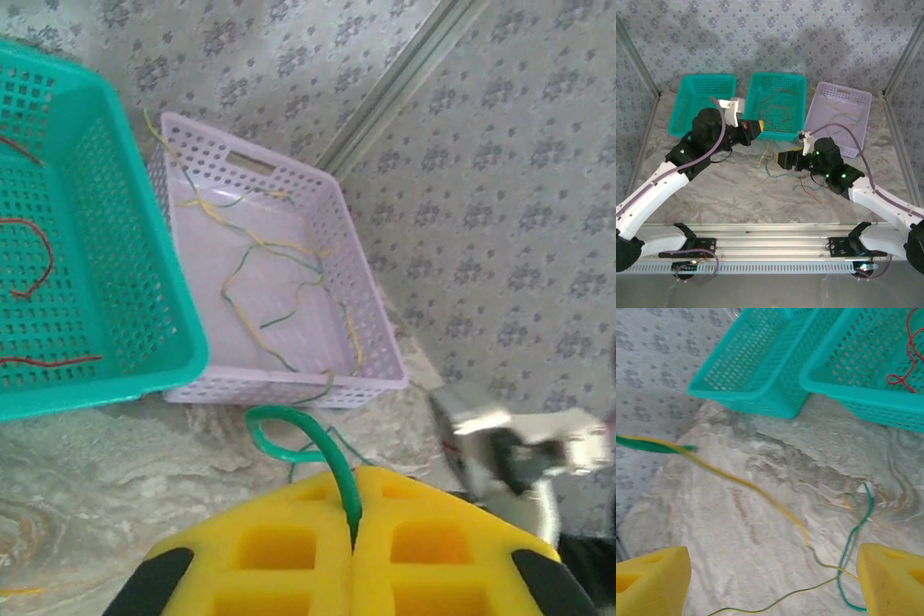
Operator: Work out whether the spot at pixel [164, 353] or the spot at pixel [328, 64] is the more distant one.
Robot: The spot at pixel [328, 64].
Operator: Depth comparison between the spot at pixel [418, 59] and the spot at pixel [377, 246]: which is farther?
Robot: The spot at pixel [377, 246].
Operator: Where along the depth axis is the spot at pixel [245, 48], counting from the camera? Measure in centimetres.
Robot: Around 61.3cm.
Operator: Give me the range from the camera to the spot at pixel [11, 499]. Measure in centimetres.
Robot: Around 36.1cm.
